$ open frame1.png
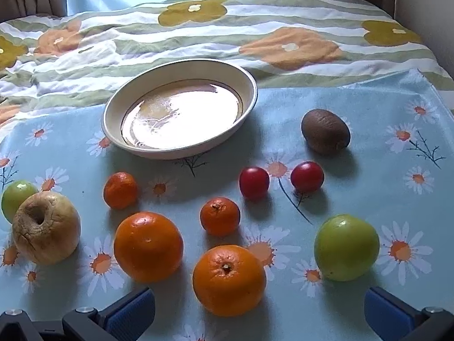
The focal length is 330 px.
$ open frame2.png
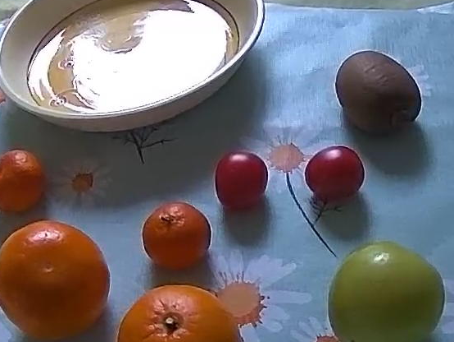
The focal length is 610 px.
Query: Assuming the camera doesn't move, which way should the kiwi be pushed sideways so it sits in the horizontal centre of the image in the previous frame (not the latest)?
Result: Left
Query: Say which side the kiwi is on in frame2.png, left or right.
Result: Right
